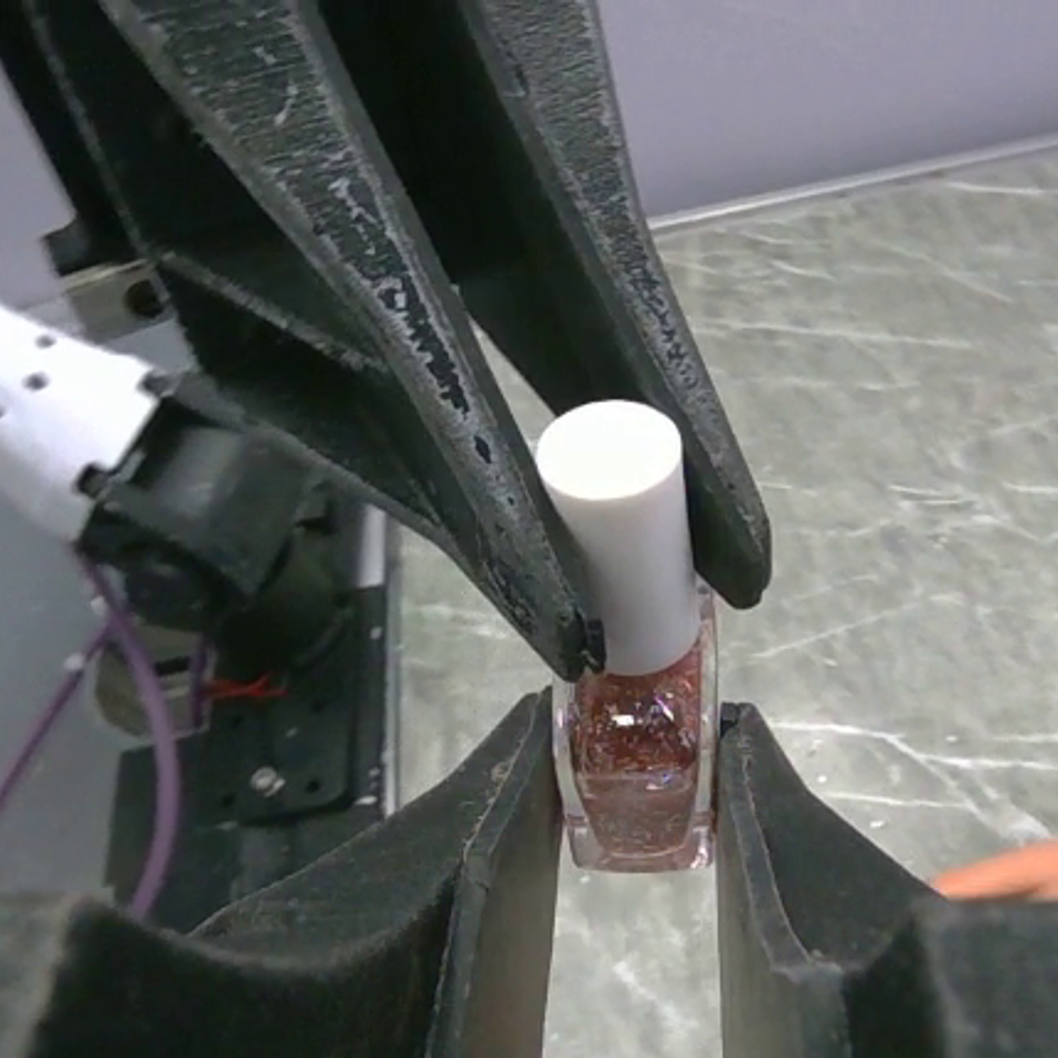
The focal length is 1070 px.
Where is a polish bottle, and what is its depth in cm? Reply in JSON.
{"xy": [637, 713], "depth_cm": 12.8}
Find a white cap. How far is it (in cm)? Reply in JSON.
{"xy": [607, 455], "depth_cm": 11.2}
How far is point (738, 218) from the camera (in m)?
0.651
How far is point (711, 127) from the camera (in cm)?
65.6
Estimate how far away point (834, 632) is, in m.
0.491
